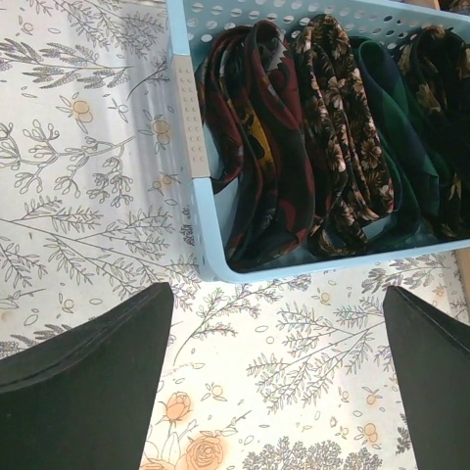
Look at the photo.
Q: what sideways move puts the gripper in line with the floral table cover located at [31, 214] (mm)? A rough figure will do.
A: left 168
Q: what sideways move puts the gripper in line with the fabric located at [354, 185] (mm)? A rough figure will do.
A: right 55
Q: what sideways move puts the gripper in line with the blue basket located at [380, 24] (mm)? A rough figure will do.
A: right 83
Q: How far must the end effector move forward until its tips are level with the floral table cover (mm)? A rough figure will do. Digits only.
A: 110
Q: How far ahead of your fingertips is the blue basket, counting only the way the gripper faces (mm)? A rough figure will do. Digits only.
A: 292
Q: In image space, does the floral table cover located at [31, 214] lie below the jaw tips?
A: no
